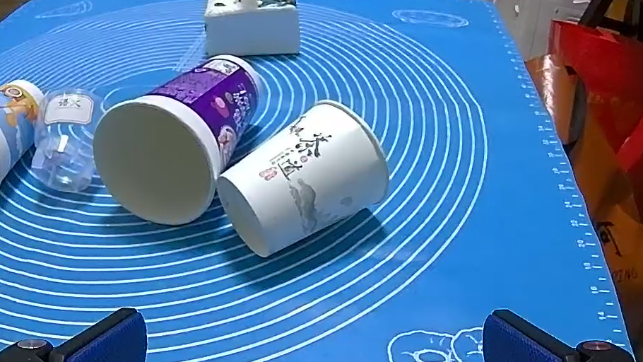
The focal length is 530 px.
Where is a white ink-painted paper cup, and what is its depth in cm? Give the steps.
Pixel: (322, 169)
Edges: (227, 213), (376, 138)
Apparent span = √((376 − 227)² + (213 − 138)²) = 167 px
Actual span ≈ 9.0 cm
Depth = focal length × actual span ÷ apparent span = 530 × 9.0 ÷ 167 = 28.6 cm
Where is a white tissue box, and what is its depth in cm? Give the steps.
Pixel: (263, 25)
Edges: (204, 16), (297, 11)
Apparent span = √((297 − 204)² + (16 − 11)²) = 93 px
Actual span ≈ 8.7 cm
Depth = focal length × actual span ÷ apparent span = 530 × 8.7 ÷ 93 = 49.6 cm
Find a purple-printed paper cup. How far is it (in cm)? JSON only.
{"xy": [161, 146], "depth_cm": 28.2}
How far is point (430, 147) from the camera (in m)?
0.380
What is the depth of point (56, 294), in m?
0.265
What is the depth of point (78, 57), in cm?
50.6
